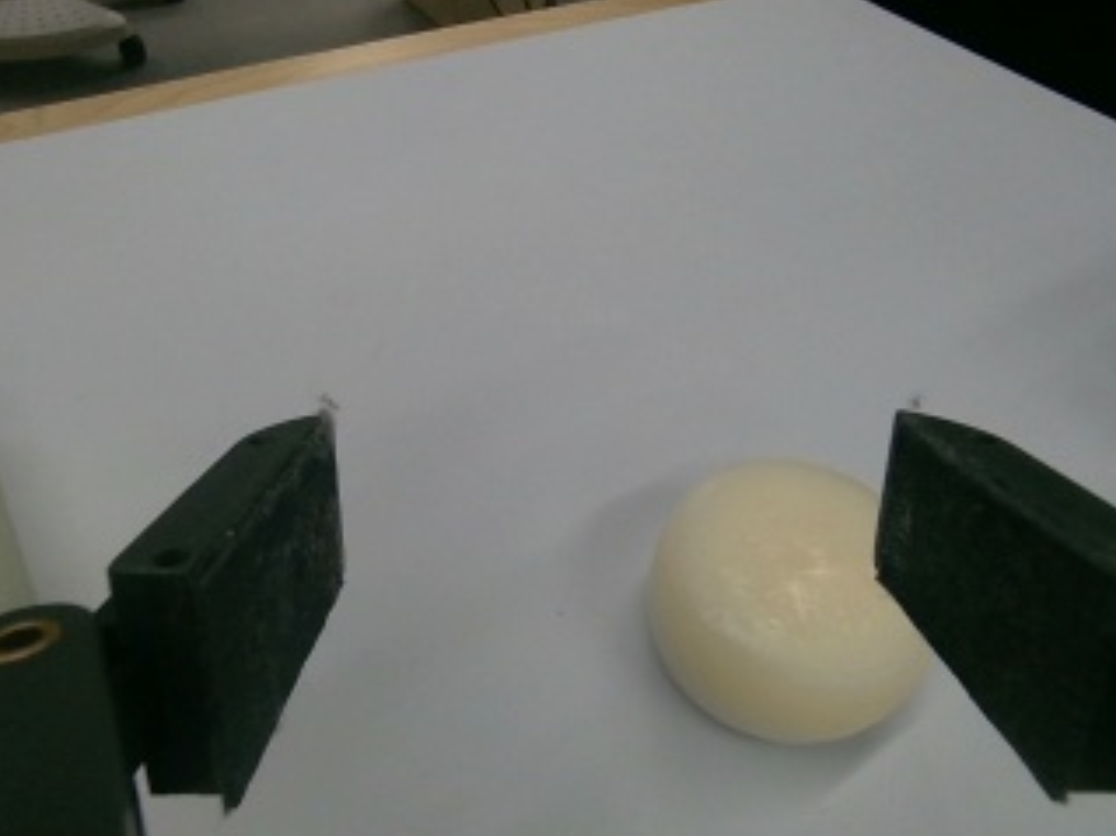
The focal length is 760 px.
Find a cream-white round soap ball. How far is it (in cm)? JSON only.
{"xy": [792, 648], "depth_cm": 16.2}
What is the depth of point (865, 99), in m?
0.401
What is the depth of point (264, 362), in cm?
25.2
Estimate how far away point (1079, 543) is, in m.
0.069
